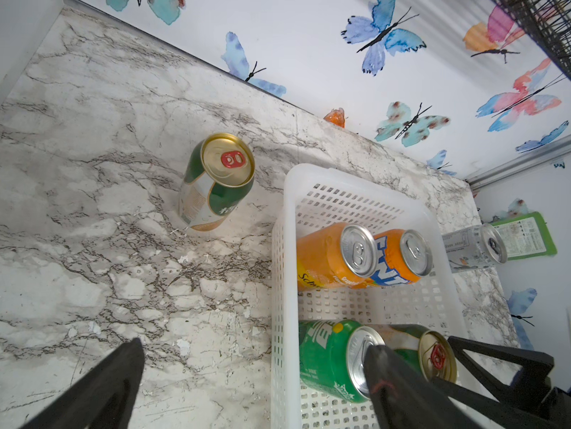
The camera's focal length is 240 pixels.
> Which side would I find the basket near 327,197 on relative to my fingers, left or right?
Right
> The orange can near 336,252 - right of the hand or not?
Yes
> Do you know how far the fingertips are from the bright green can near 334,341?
148 millimeters
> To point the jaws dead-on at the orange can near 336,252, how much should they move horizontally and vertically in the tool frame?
Right by 82 millimeters and down by 47 millimeters
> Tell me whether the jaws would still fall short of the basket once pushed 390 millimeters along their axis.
No
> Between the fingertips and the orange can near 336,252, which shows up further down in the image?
The fingertips
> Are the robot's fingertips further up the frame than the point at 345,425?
Yes
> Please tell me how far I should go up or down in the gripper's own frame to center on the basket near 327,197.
Down by 31 millimeters
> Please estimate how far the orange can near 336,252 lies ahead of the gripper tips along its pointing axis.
134 millimeters
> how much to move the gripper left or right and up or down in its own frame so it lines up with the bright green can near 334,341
Right by 72 millimeters and down by 100 millimeters
